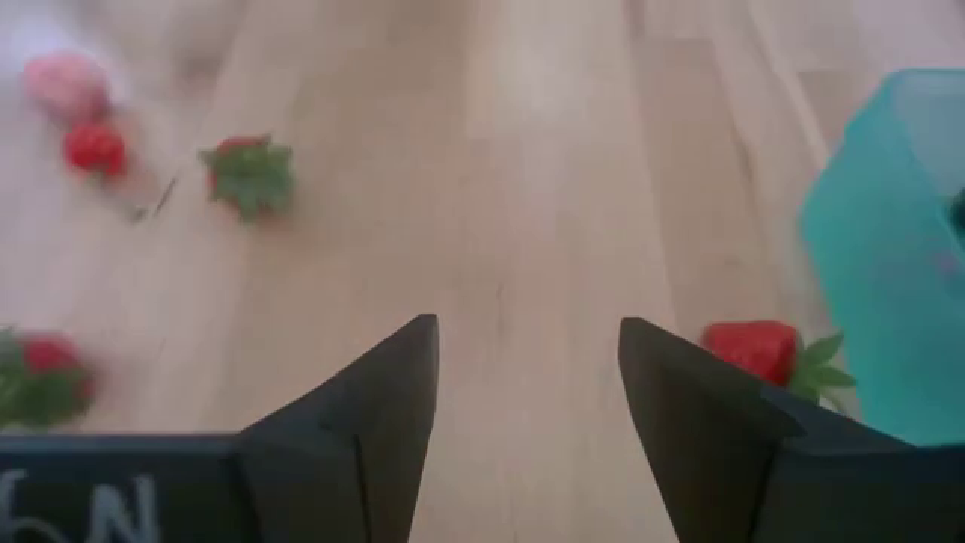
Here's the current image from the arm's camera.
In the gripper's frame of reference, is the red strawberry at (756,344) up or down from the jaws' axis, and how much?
Down by 1.3 inches.
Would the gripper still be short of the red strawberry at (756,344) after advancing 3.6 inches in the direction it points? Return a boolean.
False
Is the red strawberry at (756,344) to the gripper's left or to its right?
Right.
